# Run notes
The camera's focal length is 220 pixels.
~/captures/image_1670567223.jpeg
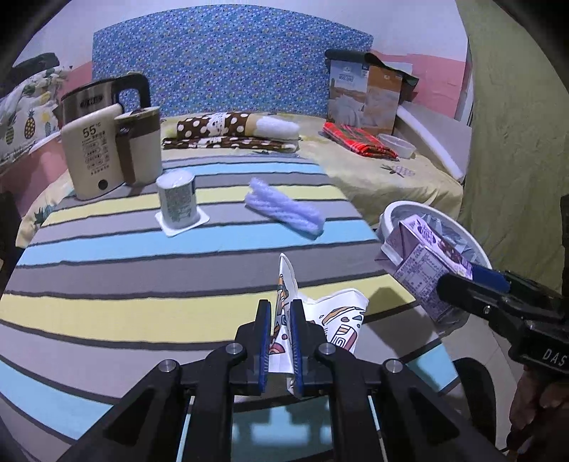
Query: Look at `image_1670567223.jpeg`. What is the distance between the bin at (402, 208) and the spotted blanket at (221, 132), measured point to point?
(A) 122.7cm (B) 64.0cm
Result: B
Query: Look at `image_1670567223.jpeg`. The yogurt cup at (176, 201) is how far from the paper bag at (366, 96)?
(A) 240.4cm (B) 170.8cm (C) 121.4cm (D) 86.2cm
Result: C
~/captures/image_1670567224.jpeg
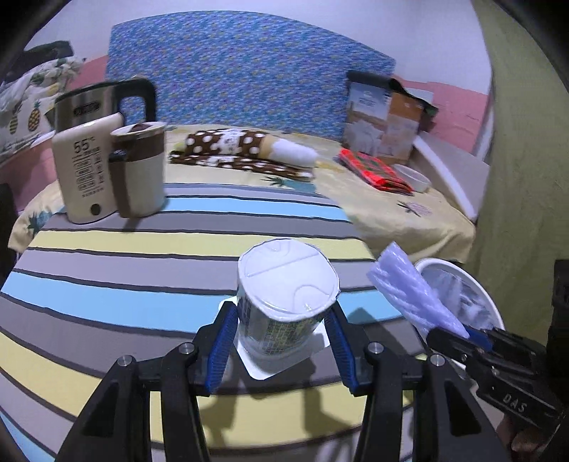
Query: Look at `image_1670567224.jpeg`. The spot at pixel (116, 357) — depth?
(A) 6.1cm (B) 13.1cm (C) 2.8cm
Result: B
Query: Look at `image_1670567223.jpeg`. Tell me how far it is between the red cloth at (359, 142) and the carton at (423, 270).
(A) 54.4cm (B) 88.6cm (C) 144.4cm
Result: B
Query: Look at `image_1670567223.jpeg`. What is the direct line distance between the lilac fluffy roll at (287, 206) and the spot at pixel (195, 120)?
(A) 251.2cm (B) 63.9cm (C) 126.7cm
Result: B
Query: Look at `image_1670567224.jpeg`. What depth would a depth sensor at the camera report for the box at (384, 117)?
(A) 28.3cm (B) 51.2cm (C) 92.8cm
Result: C
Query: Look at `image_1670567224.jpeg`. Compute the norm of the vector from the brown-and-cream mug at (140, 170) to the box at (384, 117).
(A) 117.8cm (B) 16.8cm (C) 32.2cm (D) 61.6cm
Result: A
